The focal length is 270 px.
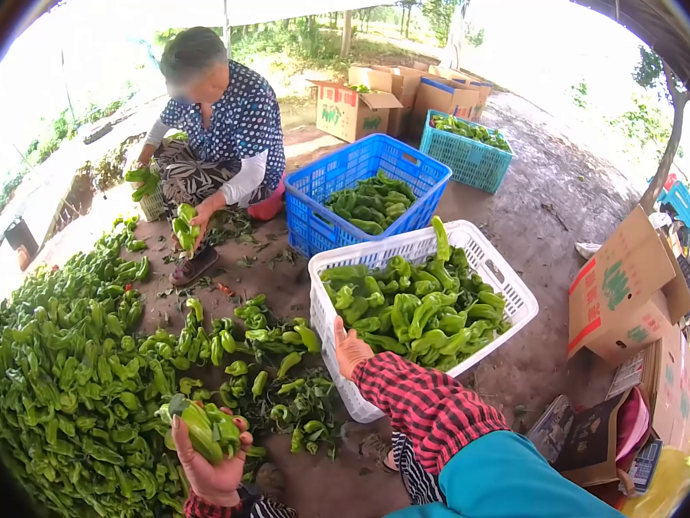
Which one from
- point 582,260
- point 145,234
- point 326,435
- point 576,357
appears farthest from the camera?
point 582,260

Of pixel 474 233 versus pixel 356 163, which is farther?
pixel 356 163

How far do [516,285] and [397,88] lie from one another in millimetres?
1520

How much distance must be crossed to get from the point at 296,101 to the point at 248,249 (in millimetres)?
3656

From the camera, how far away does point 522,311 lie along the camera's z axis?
706mm

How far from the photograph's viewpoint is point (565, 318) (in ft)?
3.061

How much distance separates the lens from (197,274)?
94.9 centimetres

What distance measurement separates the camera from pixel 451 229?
86.0 cm

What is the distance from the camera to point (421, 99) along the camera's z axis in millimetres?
1680

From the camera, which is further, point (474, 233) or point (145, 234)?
point (145, 234)

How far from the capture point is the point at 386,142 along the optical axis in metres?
1.147

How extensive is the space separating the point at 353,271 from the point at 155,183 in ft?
2.559

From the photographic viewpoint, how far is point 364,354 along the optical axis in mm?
484

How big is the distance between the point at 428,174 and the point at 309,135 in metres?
1.105

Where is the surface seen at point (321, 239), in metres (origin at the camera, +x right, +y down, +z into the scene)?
(-0.082, -0.068, 0.924)

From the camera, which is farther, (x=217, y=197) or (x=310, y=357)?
(x=310, y=357)

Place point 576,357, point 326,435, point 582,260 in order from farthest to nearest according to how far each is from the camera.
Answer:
point 582,260
point 576,357
point 326,435

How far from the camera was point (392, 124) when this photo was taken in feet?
6.030

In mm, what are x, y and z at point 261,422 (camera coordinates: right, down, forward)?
(-260, 499, 673)

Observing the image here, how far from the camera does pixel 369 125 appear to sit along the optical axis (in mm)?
1668

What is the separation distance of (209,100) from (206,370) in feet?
2.855

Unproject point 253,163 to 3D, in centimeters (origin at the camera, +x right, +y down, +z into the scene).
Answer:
(-29.2, -30.2, 77.0)

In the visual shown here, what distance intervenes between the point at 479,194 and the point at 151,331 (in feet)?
6.212
